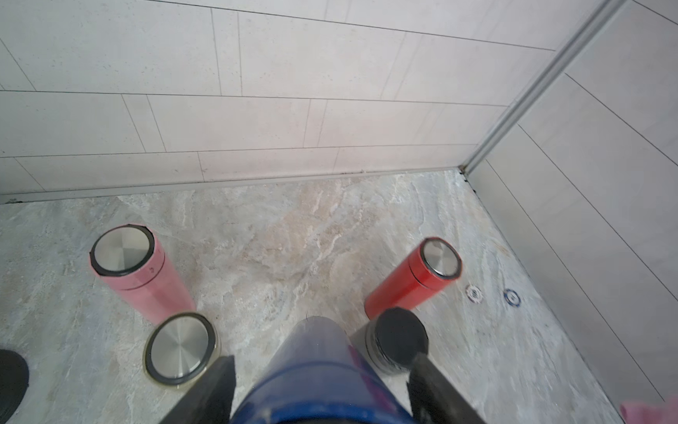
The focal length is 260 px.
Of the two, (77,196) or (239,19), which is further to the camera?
(77,196)

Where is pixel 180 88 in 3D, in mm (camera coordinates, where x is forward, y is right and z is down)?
(438, -276, -200)

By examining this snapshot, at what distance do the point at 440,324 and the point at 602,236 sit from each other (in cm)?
39.1

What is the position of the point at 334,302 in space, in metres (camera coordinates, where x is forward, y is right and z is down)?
(0.514, -0.011, 0.169)

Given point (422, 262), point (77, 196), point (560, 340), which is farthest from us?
point (560, 340)

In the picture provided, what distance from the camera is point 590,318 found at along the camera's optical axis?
617 mm

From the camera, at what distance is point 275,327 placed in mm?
461

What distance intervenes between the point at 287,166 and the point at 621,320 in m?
0.780

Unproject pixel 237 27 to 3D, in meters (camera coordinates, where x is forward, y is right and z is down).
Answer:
(0.395, -0.157, -0.265)

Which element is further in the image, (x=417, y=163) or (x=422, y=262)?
(x=417, y=163)

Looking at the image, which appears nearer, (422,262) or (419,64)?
(422,262)

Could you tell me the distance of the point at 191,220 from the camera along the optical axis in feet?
1.725

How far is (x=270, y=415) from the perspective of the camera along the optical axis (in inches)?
2.57

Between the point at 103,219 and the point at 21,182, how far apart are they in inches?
6.96

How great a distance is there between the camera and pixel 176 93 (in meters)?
0.443

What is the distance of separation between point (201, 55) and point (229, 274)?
0.359 metres

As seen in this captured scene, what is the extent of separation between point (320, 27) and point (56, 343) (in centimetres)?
61.7

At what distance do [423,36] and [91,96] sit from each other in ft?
1.895

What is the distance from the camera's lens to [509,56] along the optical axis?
57.8 cm

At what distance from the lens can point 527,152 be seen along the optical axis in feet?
2.348

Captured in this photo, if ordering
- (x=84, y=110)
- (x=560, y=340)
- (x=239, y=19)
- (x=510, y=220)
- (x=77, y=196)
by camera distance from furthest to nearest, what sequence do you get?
1. (x=510, y=220)
2. (x=560, y=340)
3. (x=77, y=196)
4. (x=84, y=110)
5. (x=239, y=19)

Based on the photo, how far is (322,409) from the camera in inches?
2.66

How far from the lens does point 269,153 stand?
0.604 m
